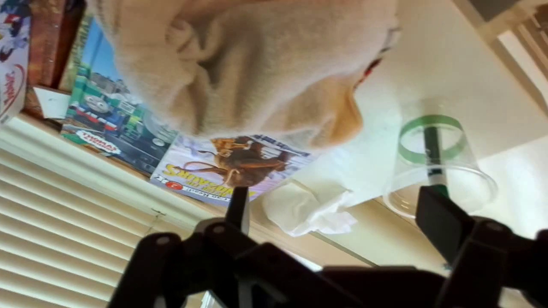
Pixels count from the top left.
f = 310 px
Is the separation between the green marker near (437, 149) and the camera under 6 in?

no

What's the distance between pixel (159, 266) and the green marker near (437, 149)?

about 12.8 in

I'm wondering how far pixel (72, 203) is from the crumpled white tissue near (304, 209).

about 13.9 in

Looking at this photo, is the crumpled white tissue near (304, 209) or pixel (159, 266) farther from where the picture was taken?

the crumpled white tissue near (304, 209)

What's the camera's distance to pixel (72, 203)?

about 18.1 in

Next: pixel (355, 257) or pixel (80, 189), which is closer to the camera?

pixel (80, 189)

Relative to the camera, is pixel (407, 87) farther off than pixel (1, 232)?

no

